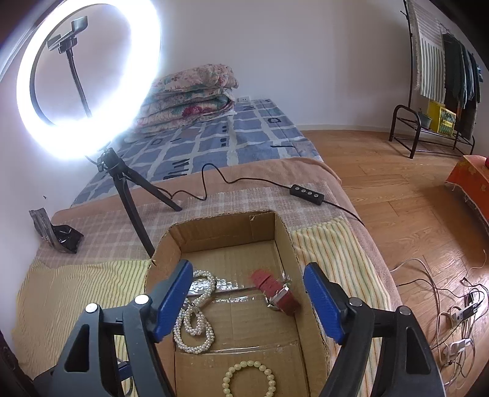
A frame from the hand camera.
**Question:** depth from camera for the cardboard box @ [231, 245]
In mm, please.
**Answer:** The camera is 289 millimetres from the cardboard box @ [231, 245].

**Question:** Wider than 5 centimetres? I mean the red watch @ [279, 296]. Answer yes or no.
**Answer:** No

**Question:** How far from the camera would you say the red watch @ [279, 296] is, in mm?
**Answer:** 171 millimetres from the camera.

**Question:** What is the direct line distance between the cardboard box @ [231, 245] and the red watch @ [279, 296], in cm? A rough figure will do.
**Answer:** Straight line: 13 centimetres.

